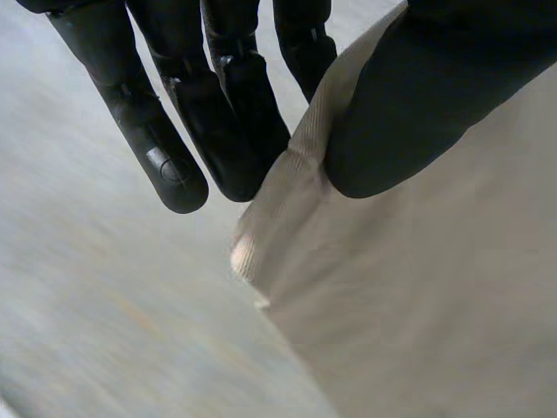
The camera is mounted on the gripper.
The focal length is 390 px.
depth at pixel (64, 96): 734 mm
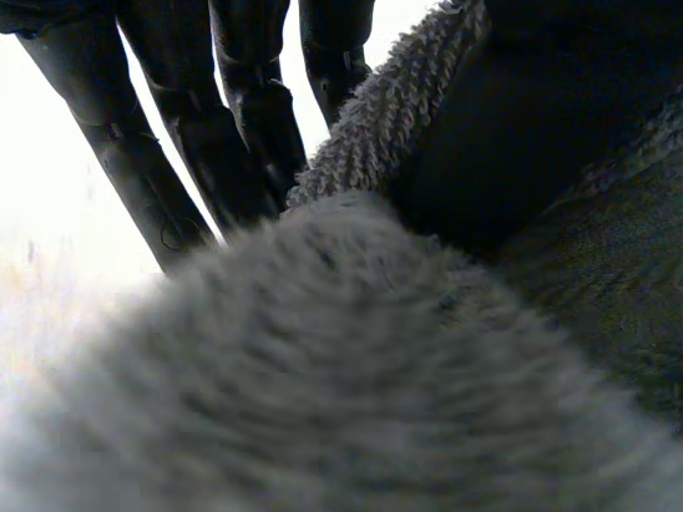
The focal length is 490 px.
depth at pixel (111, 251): 572 mm
